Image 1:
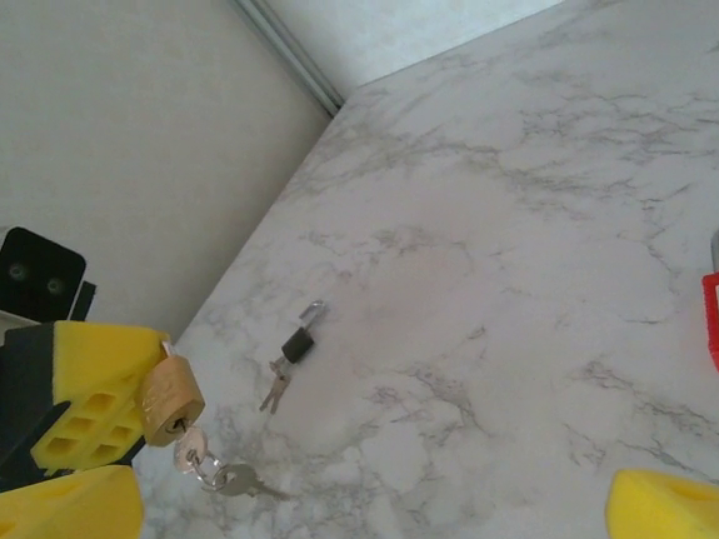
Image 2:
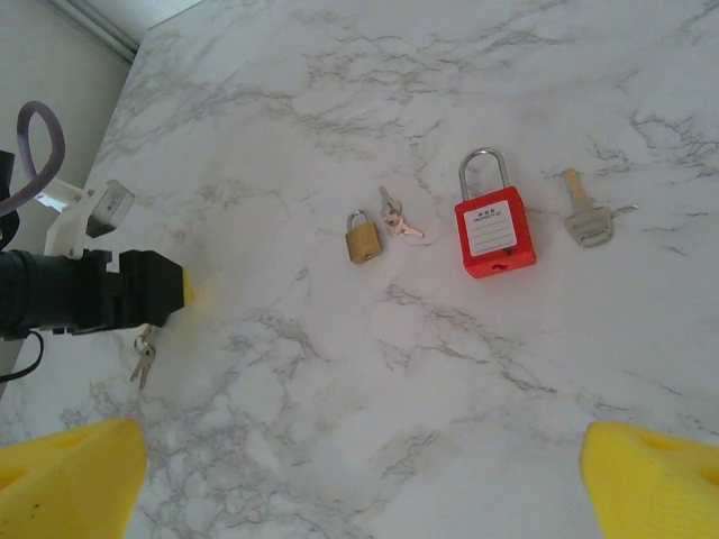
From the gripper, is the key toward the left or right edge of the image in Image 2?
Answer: Right
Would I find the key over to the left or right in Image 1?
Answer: Left
